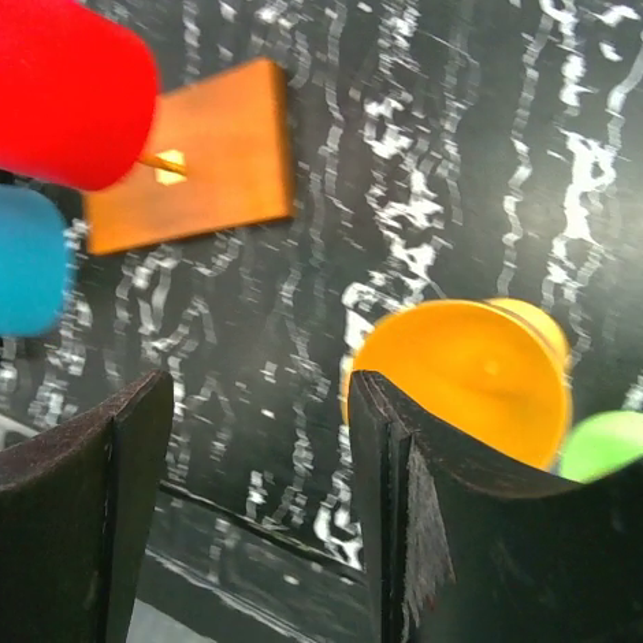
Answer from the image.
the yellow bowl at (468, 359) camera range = 23.1 cm.
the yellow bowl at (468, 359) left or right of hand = Right.
